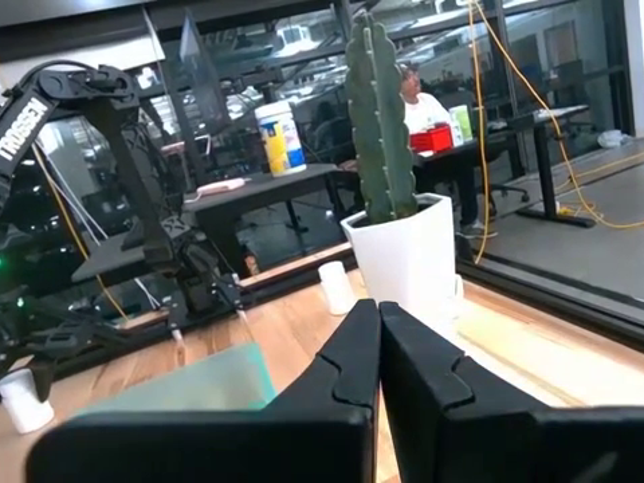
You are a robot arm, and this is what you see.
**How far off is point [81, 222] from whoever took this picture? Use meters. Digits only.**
3.4

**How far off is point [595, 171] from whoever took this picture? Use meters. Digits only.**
4.1

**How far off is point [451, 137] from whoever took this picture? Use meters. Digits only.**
2.8

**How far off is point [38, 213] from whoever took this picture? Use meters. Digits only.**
3.3

